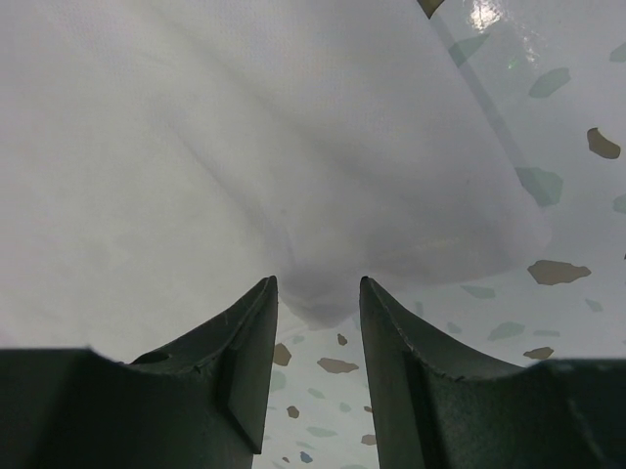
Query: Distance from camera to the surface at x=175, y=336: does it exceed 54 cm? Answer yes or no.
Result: No.
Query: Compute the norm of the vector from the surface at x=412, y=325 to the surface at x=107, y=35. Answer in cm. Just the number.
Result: 14.2
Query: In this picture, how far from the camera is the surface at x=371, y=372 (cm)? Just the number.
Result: 11.6
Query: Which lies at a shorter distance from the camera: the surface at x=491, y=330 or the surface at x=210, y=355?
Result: surface at x=210, y=355
